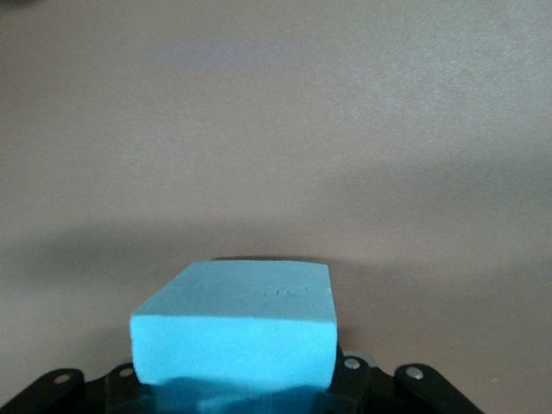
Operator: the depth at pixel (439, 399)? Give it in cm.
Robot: 9.3 cm
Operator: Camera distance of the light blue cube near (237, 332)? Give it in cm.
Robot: 9.3 cm
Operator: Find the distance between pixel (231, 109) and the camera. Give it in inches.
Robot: 6.2 in
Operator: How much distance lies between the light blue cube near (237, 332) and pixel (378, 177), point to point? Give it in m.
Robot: 0.099 m
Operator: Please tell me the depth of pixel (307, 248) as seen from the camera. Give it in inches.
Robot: 6.4 in
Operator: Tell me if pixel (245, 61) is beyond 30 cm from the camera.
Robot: no
